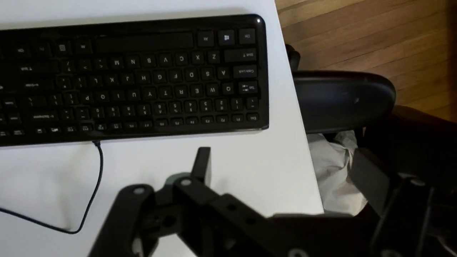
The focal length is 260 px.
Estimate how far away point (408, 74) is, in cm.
106.2
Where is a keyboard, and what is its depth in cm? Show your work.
Pixel: (154, 77)
Endpoints: (128, 22), (136, 137)
Size in pixels = √((136 - 128)² + (137 - 22)²) = 115 px
True size ≈ 13.7 cm
Depth = focal length × true size / size in pixels = 260 × 13.7 / 115 = 31.0 cm
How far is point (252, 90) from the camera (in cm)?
31.8
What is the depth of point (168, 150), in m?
0.358
